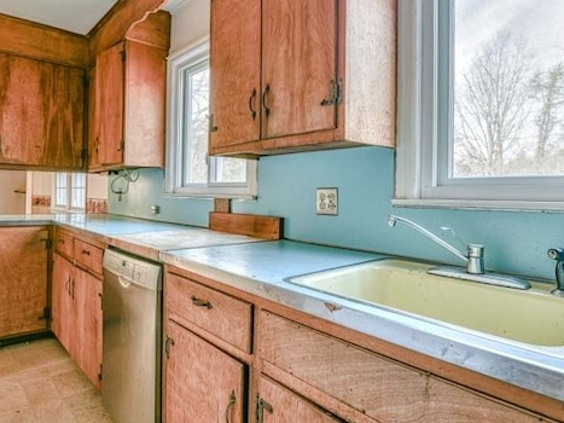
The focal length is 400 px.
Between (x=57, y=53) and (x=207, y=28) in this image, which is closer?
(x=207, y=28)

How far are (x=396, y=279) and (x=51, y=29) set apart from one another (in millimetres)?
3327

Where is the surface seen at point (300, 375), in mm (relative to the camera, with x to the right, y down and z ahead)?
(40, 382, 955)

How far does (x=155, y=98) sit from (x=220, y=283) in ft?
6.62

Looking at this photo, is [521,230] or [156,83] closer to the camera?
[521,230]

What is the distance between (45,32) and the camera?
304cm

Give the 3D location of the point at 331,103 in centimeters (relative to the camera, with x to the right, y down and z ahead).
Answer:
(16, -35, 129)

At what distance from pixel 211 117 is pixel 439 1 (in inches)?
38.9

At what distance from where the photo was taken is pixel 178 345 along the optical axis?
54.5 inches

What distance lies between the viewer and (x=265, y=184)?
2.00 meters

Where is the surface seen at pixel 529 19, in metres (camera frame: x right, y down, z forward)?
(0.75, -0.59, 1.25)

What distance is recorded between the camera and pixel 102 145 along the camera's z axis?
9.60ft

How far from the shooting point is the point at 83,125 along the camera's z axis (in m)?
3.32

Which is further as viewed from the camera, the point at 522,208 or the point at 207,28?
the point at 207,28

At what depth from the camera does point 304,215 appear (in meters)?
1.79

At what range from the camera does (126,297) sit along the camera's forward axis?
166cm

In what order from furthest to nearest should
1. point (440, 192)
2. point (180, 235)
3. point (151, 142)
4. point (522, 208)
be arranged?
point (151, 142)
point (180, 235)
point (440, 192)
point (522, 208)

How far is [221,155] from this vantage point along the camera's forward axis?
1.77 metres

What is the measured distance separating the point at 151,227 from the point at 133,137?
72cm

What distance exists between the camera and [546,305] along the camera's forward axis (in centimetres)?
101

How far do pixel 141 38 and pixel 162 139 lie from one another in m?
0.71

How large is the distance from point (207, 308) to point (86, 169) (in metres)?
2.72

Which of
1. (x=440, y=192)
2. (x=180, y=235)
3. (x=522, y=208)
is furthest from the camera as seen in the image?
(x=180, y=235)
